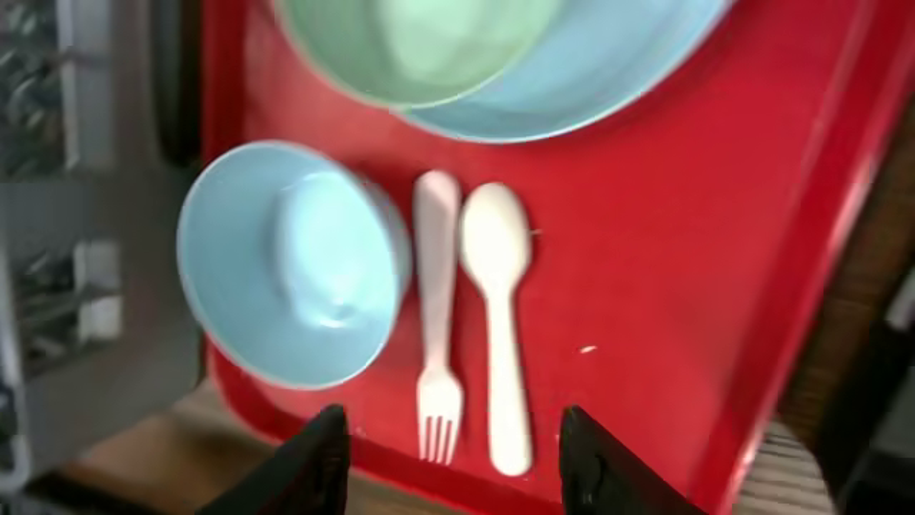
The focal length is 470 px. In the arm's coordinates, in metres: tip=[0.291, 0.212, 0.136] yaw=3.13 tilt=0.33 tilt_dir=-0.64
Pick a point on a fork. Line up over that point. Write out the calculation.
Fork: at (436, 192)
Going straight down, the gripper lands at: (531, 263)
Offset right in the picture ≈ -0.046 m
Offset up in the picture ≈ 0.033 m
Picture right, in the arm's axes = (cos(yaw), sin(yaw)) = (cos(3.13), sin(3.13)) = (-1.000, 0.012)
Picture up, in the arm's axes = (-sin(yaw), cos(yaw)) = (-0.012, -1.000)
Move = offset right × picture right + offset up × picture up = -0.046 × (-1.000, 0.012) + 0.033 × (-0.012, -1.000) = (0.046, -0.034) m
Goal = tip + move = (0.291, 0.212) + (0.046, -0.034) = (0.337, 0.178) m
Distance to move = √(0.046² + (-0.034)²) = 0.057 m
Lined up already (within 0.02 m)? 0.057 ≥ 0.02, so no
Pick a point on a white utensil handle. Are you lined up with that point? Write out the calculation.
White utensil handle: at (509, 424)
Going straight down, the gripper lands at: (531, 263)
Offset right in the picture ≈ -0.007 m
Offset up in the picture ≈ -0.088 m
Picture right, in the arm's axes = (cos(yaw), sin(yaw)) = (cos(3.13), sin(3.13)) = (-1.000, 0.012)
Picture up, in the arm's axes = (-sin(yaw), cos(yaw)) = (-0.012, -1.000)
Move = offset right × picture right + offset up × picture up = -0.007 × (-1.000, 0.012) + (-0.088) × (-0.012, -1.000) = (0.008, 0.088) m
Goal = tip + move = (0.291, 0.212) + (0.008, 0.088) = (0.299, 0.300) m
Distance to move = √(0.008² + 0.088²) = 0.088 m
Lined up (within 0.02 m)? 0.088 ≥ 0.02, so no
